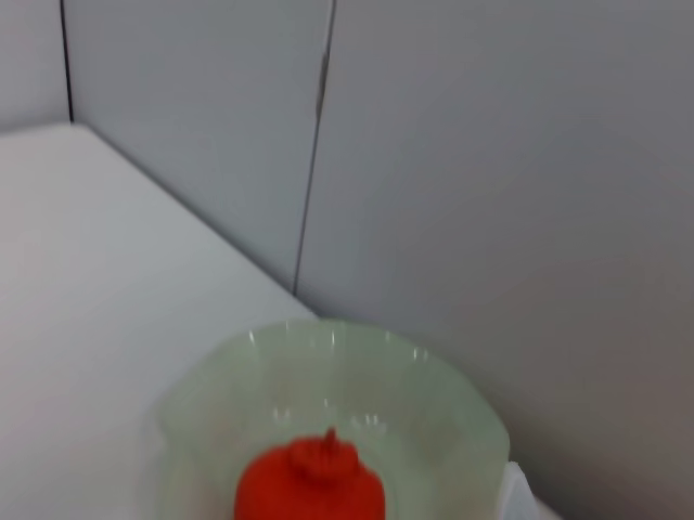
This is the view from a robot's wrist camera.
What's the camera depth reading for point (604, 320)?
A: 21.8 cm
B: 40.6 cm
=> B
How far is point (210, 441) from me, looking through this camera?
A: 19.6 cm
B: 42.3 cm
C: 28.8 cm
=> B
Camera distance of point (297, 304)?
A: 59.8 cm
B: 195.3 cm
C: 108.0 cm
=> A
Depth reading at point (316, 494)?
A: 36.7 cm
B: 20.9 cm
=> A
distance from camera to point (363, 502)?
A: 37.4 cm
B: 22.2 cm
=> A
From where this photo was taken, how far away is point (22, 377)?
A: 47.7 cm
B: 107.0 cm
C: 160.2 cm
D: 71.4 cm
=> A
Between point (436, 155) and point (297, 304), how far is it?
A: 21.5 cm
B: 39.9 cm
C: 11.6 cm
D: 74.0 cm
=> A
